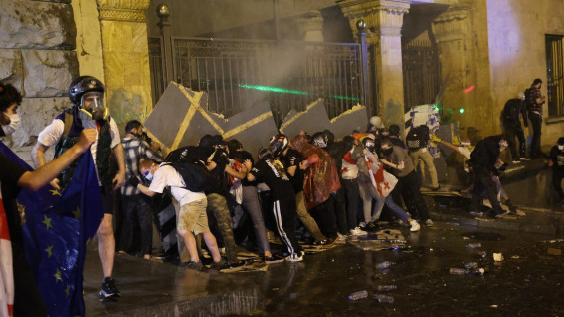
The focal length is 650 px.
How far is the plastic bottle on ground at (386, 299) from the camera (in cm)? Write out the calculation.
Endpoints: (375, 297), (394, 299)
Real span ~ 18.9 cm
Apparent span = sqrt((394 - 375)**2 + (299 - 297)**2) = 19 px
Distance from the camera = focal length * real span / apparent span = 650 * 18.9 / 19 = 646.6 cm
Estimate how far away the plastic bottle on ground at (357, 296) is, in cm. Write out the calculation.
Endpoints: (348, 298), (368, 293)
Real span ~ 20.6 cm
Apparent span = sqrt((368 - 348)**2 + (298 - 293)**2) = 21 px
Distance from the camera = focal length * real span / apparent span = 650 * 20.6 / 21 = 637.6 cm
